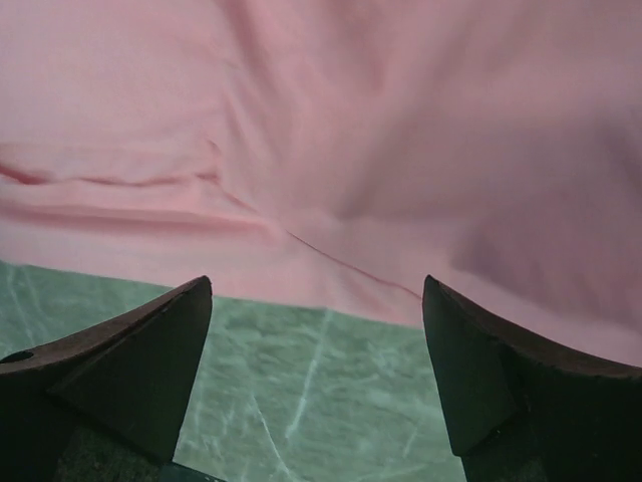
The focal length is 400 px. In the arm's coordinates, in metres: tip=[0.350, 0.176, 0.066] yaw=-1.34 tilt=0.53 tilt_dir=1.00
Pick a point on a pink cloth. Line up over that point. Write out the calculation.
Pink cloth: at (311, 153)
Where the gripper would land: (359, 229)
Gap right in the image ≈ -0.024 m
Gap up in the image ≈ 0.035 m
Image right, in the arm's axes = (cos(yaw), sin(yaw)) = (cos(-1.34), sin(-1.34)) = (0.229, -0.973)
Image up, in the arm's axes = (-sin(yaw), cos(yaw)) = (0.973, 0.229)
Move = gap right × image right + gap up × image up = -0.024 × (0.229, -0.973) + 0.035 × (0.973, 0.229) = (0.029, 0.031) m
Target = tip + move = (0.350, 0.176) + (0.029, 0.031) = (0.379, 0.207) m
Distance to move = √(0.029² + 0.031²) = 0.042 m
Lined up to begin with (within 0.02 m)? 0.042 ≥ 0.02, so no
